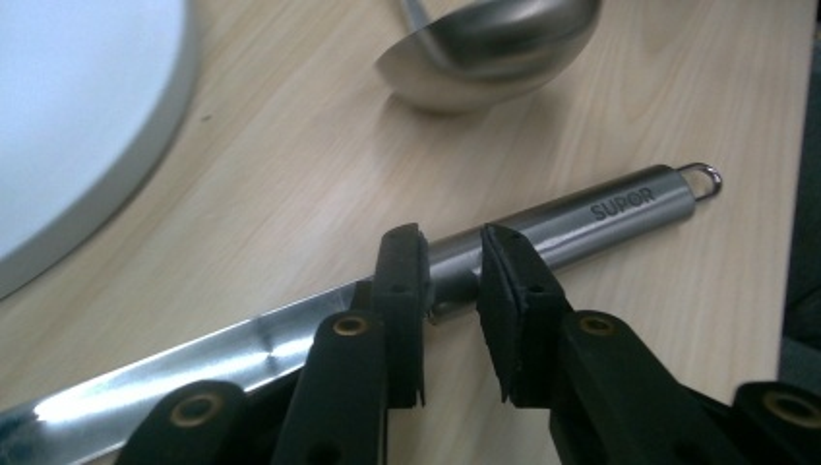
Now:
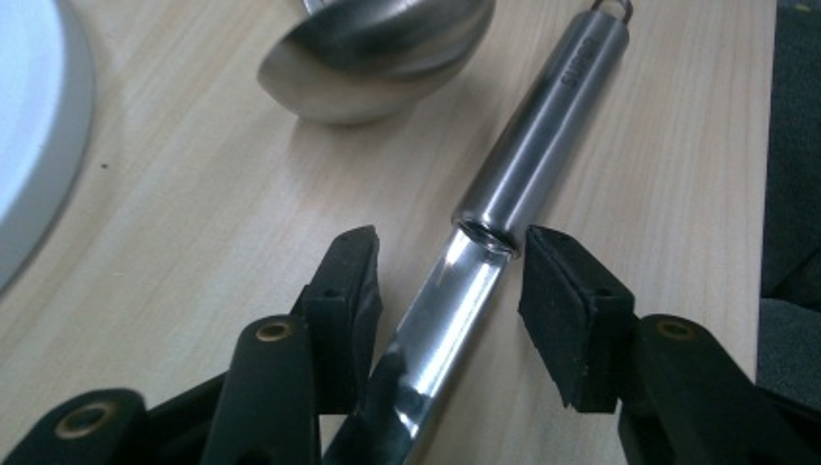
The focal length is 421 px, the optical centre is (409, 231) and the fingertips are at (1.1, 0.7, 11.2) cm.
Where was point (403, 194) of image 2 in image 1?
[478, 183]
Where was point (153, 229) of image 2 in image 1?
[248, 182]
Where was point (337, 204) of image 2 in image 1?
[419, 184]
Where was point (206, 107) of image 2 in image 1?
[301, 79]
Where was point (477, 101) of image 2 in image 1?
[547, 112]
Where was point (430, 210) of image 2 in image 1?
[501, 201]
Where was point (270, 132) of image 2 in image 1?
[359, 110]
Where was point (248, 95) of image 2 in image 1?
[341, 74]
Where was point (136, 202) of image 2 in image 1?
[234, 155]
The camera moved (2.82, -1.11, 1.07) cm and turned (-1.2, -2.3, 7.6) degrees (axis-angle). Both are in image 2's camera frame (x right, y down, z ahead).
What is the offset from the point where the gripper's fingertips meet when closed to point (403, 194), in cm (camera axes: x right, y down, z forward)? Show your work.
In image 1: (478, 183)
Lens distortion: small
Corrected for the turn = (478, 183) rotated by (1.2, 2.3, -7.6) degrees = (488, 164)
Parallax in x = 488 - 403 = 85 px
Pixels from centre = 488 - 409 = 79 px
Depth = (focal length · move right - pixels from centre · move ahead) / parallax = (421 · 2.82 - 79 · 1.07) / 85 = (1187.22 - 84.53) / 85 = 1102.69 / 85 = 13.0 cm
Right of the camera = (x - centre x) · depth / focal length = (403 - 409) · 13.0 / 421 = -0.2 cm
Down from the camera = (y - centre y) · depth / focal length = (194 - 231) · 13.0 / 421 = -1.1 cm
Offset = (right, down, depth) - fingertips = (-0.2, -1.1, 13.0) - (1.1, 0.7, 11.2) = (-1.3, -1.8, 1.8) cm
Is that point where the fingertips would close? no
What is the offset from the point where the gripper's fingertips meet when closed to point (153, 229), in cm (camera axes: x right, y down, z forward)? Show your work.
In image 1: (248, 182)
Lens distortion: small
Corrected for the turn = (248, 182) rotated by (1.2, 2.3, -7.6) degrees = (261, 194)
Parallax in x = 261 - 153 = 108 px
Pixels from centre = 261 - 409 = -148 px
Depth = (focal length · move right - pixels from centre · move ahead) / parallax = (421 · 2.82 - (-148) · 1.07) / 108 = (1187.22 - (-158.36)) / 108 = 1345.58 / 108 = 12.5 cm
Right of the camera = (x - centre x) · depth / focal length = (153 - 409) · 12.5 / 421 = -7.6 cm
Down from the camera = (y - centre y) · depth / focal length = (229 - 231) · 12.5 / 421 = -0.1 cm
Offset = (right, down, depth) - fingertips = (-7.6, -0.1, 12.5) - (1.1, 0.7, 11.2) = (-8.7, -0.8, 1.3) cm
Is that point where the fingertips would close? no
